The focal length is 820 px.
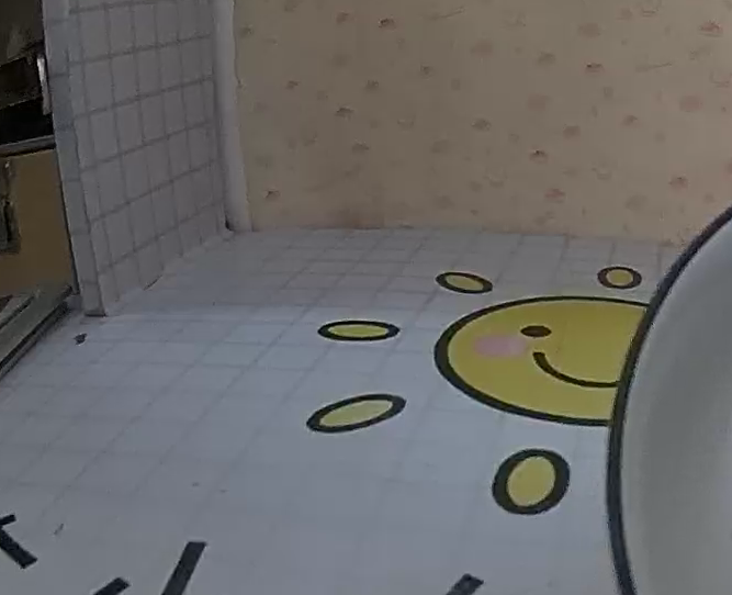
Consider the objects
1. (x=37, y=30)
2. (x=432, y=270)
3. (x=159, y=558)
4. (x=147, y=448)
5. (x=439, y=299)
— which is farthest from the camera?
(x=37, y=30)

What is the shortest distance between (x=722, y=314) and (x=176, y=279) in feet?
1.105

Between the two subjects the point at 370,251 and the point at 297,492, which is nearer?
the point at 297,492

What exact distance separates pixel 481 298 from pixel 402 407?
0.343 feet

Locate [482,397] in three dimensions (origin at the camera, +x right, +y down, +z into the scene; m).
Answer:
(0.038, 0.033, 0.265)

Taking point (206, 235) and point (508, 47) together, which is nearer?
point (508, 47)

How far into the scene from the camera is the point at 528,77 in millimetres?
417

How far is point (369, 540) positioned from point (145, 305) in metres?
0.225

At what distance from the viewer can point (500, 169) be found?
17.35 inches

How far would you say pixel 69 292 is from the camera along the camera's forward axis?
0.392 meters

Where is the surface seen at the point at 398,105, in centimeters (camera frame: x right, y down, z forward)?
(1.5, -10.7, 44.5)

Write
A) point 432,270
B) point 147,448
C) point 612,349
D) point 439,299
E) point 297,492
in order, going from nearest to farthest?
point 297,492 < point 147,448 < point 612,349 < point 439,299 < point 432,270

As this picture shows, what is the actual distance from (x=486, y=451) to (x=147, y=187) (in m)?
0.258

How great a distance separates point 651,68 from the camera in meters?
0.393

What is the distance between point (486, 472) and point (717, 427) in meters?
0.108

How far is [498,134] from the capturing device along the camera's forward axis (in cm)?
43.4

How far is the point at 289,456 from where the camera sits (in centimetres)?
24.0

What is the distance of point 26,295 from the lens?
421 millimetres

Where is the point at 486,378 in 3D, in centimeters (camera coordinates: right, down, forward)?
(4.2, 2.8, 27.8)

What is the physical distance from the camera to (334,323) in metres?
0.339

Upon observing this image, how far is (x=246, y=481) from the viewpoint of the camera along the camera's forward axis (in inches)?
8.99

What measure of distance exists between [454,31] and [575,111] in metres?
0.078

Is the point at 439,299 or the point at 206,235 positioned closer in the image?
the point at 439,299
